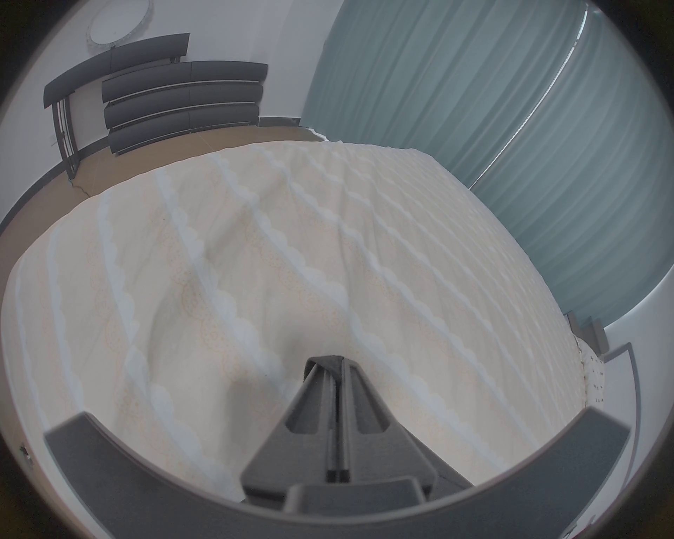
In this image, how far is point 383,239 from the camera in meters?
0.24

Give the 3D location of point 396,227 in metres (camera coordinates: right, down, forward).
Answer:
(0.092, -0.064, 0.268)

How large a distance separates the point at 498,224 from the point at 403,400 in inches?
36.96

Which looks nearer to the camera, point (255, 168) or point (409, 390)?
point (409, 390)

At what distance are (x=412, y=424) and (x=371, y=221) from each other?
0.784 feet

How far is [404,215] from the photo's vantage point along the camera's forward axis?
0.985 feet

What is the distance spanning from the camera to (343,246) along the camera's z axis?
0.20 m

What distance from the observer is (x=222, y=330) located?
0.376ft

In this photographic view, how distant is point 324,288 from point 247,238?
8.9 centimetres

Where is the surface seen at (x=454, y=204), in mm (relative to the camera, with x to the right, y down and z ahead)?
(360, -197, 478)

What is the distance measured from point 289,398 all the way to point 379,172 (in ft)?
1.40

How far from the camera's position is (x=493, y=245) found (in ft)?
1.45

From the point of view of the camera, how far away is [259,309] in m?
0.13

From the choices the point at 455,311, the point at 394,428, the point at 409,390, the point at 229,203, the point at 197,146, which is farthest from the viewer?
the point at 197,146

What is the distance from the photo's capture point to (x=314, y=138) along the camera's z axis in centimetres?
154.3

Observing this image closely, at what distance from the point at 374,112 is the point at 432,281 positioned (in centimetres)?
163.2

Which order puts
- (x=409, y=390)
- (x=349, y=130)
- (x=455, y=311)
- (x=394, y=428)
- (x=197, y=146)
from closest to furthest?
(x=394, y=428)
(x=409, y=390)
(x=455, y=311)
(x=197, y=146)
(x=349, y=130)

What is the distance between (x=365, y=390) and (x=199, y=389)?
0.350 ft

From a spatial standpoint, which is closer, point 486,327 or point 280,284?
point 280,284

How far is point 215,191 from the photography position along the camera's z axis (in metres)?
0.17

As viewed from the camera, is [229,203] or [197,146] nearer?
[229,203]

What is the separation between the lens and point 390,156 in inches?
19.75

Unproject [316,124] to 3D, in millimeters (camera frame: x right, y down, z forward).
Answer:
(-207, -1497, 1559)
